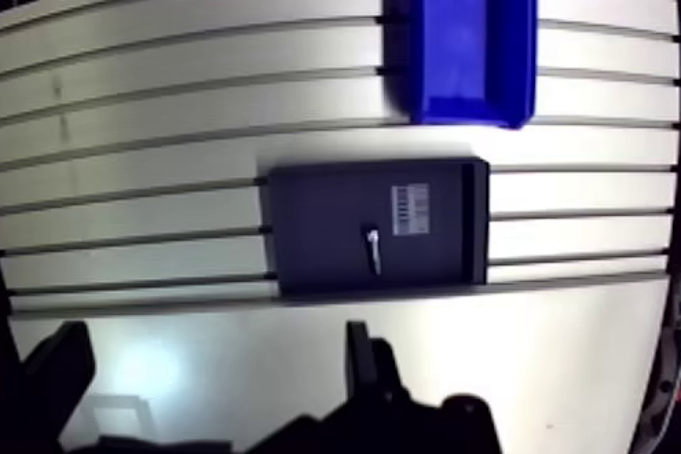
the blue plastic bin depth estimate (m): 0.46
